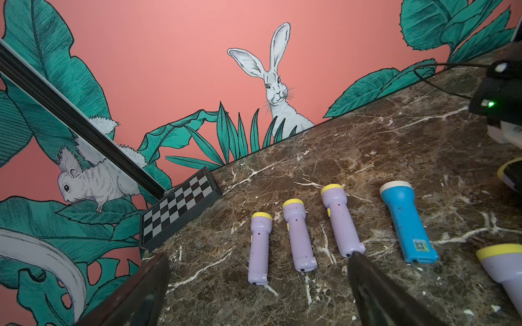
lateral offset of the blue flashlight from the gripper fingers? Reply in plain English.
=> I'd say 23.5 cm right.
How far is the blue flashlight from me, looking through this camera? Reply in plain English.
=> I'd say 28.5 cm.
